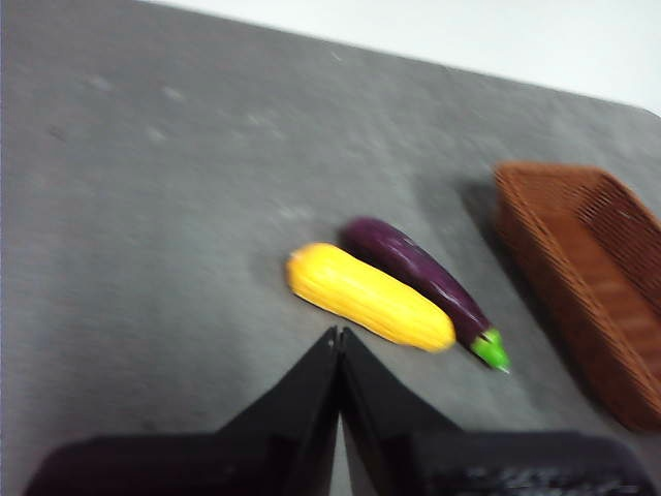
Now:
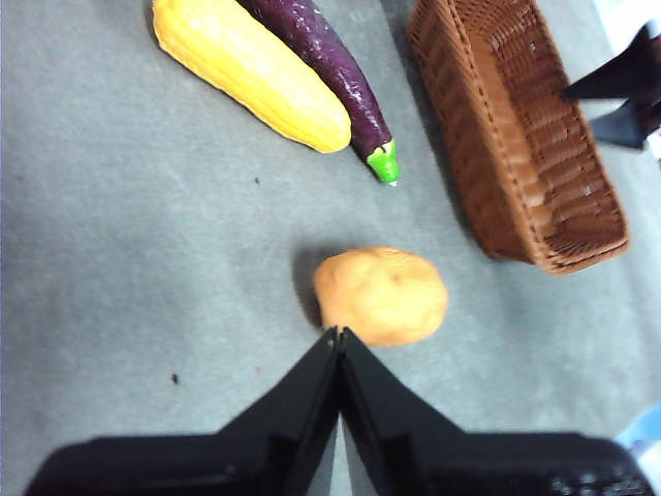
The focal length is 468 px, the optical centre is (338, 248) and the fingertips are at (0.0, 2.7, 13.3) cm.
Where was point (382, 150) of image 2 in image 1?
[486, 341]
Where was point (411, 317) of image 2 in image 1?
out of view
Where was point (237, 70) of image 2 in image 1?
[350, 301]
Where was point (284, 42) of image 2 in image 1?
[386, 269]
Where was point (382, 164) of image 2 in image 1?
[488, 352]
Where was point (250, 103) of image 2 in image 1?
[364, 322]
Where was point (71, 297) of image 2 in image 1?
out of view
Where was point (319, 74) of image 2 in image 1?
[417, 287]
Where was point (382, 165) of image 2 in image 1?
[489, 353]
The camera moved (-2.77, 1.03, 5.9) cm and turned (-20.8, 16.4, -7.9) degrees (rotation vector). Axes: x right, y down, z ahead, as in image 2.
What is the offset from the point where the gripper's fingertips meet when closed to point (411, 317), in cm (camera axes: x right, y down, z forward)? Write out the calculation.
Same point in image 1: out of view, so can't triangulate
Depth by eye ≈ 25.2 cm
Right of the camera = (x - centre x) × depth / focal length = (411 - 338) × 25.2 / 468 = 3.9 cm
Down from the camera = (y - centre y) × depth / focal length = (317 - 248) × 25.2 / 468 = 3.7 cm
Offset = (right, down, depth) - fingertips = (3.9, 3.7, 25.2) - (0.0, 2.7, 13.3) = (3.9, 1.0, 11.9) cm
Between the fingers? no
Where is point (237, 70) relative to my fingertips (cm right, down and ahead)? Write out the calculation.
Same point in image 1: (350, 301)
Lens distortion: small
Without the rotation = (350, 301) rotated by (20.8, -16.4, 7.9) degrees = (215, 118)
Shift in y = 118 - 70 = 48 px
Pixels from centre = 118 - 248 = -130 px
Depth = (focal length × move down - pixels from centre × move ahead) / shift = (468 × 1.03 - (-130) × 5.9) / 48 = (482.04 - (-767)) / 48 = 1249.04 / 48 = 26.0 cm
Right of the camera = (x - centre x) × depth / focal length = (237 - 338) × 26.0 / 468 = -5.6 cm
Down from the camera = (y - centre y) × depth / focal length = (70 - 248) × 26.0 / 468 = -9.9 cm
Offset = (right, down, depth) - fingertips = (-5.6, -9.9, 26.0) - (0.0, 2.7, 13.3) = (-5.6, -12.6, 12.7) cm
Between the fingers? no
